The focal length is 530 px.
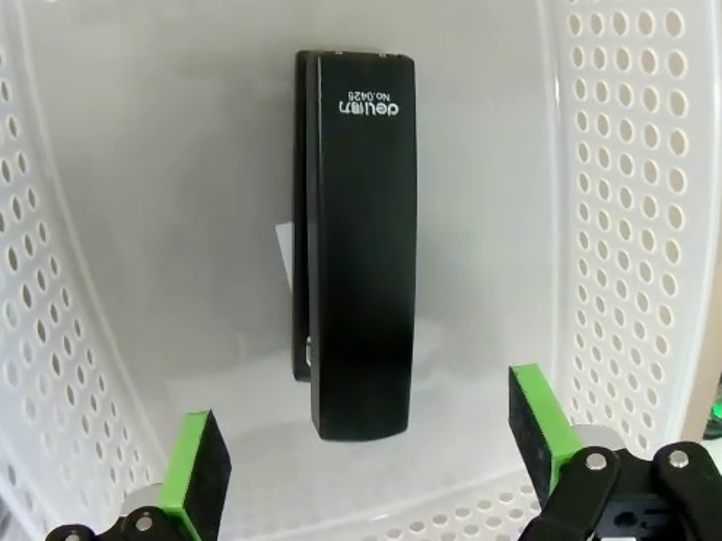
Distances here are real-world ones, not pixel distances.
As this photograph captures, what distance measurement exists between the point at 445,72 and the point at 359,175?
64 millimetres

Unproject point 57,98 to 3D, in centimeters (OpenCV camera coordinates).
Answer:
(-9.8, -5.5, 14.6)

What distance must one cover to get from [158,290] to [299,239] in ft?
0.182

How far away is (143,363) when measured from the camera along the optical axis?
0.616 feet

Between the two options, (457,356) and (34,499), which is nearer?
(34,499)

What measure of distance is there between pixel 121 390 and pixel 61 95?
4.36 inches

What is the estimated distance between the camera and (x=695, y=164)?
0.436 ft

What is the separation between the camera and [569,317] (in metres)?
0.221

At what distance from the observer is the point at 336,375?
14.8 centimetres

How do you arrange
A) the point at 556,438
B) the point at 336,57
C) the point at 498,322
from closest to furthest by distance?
the point at 556,438, the point at 336,57, the point at 498,322

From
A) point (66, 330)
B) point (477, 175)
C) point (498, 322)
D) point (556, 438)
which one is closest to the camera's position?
point (556, 438)

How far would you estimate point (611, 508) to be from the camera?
9.0cm

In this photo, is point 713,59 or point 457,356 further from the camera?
point 457,356

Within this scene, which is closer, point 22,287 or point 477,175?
point 22,287

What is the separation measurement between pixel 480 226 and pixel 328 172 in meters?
0.084

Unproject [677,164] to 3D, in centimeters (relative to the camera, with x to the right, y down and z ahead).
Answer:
(9.7, -3.2, 14.0)

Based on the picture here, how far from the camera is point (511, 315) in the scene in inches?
8.59

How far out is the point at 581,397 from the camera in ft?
0.739

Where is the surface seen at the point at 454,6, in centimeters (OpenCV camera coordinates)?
(3.2, -9.0, 16.4)

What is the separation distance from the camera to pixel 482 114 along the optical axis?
0.182m

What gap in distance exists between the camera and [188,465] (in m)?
0.118

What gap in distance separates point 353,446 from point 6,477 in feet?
0.481

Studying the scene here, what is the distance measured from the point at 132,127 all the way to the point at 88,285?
58 mm
